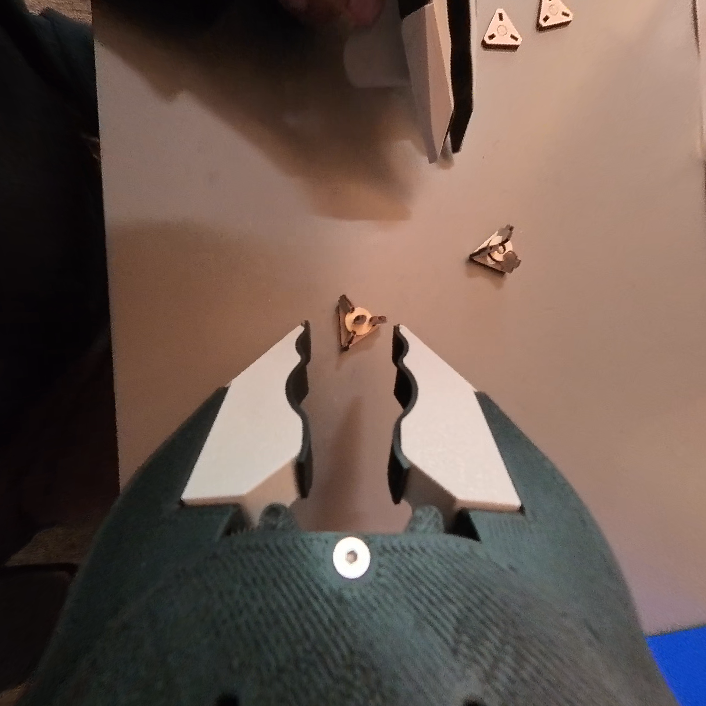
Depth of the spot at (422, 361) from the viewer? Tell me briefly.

The distance between the lens and the spot at (422, 361) is 106 mm.

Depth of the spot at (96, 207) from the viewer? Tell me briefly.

The distance between the lens and the spot at (96, 207) is 218 mm.

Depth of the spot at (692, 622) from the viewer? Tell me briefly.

The distance between the lens and the spot at (692, 622) is 222 mm.

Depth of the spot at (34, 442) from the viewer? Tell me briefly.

The distance between the lens and the spot at (34, 442) is 233 mm.

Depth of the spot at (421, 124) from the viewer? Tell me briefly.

The distance between the lens and the spot at (421, 124) is 167 mm.

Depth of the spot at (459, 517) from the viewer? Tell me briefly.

The distance between the lens and the spot at (459, 517) is 64 mm.

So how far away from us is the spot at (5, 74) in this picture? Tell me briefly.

The distance between the lens and the spot at (5, 74) is 168 mm.

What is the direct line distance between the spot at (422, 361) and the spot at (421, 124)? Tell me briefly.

Between the spot at (422, 361) and the spot at (421, 124), the distance is 147 mm.

